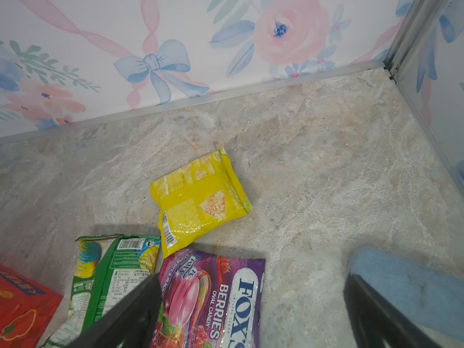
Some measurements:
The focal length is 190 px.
Prompt: A curtain drawn across the picture starting from the left side would cover which first, the yellow packet at pixel x=199, y=197 or the green packet at pixel x=116, y=259?
A) the green packet B) the yellow packet
Response: A) the green packet

Prompt: If the robot grabbed the green packet at pixel x=116, y=259 when it meant to grab the yellow packet at pixel x=199, y=197, did it err to the left or right?
A) right B) left
Response: B) left

Prompt: A caption banner slides in from one edge of the photo. From which edge, top or bottom, must it come to cover the green packet at pixel x=116, y=259 before the yellow packet at pixel x=199, y=197?
A) top B) bottom
Response: B) bottom

